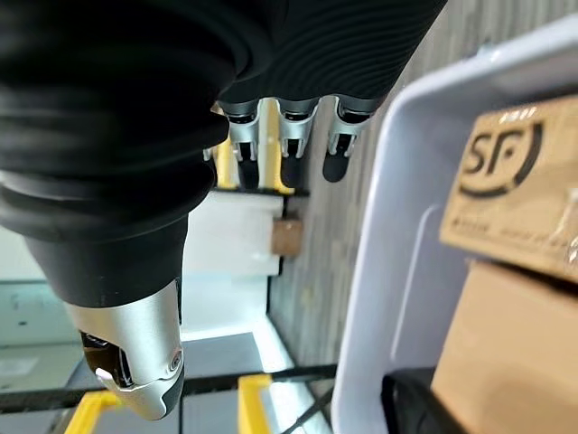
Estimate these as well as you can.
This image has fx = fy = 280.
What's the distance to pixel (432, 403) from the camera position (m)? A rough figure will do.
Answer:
approximately 0.35 m
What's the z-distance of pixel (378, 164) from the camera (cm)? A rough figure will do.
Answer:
approximately 34 cm
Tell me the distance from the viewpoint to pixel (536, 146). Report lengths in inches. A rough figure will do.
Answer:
approximately 8 in
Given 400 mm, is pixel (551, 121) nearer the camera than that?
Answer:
yes
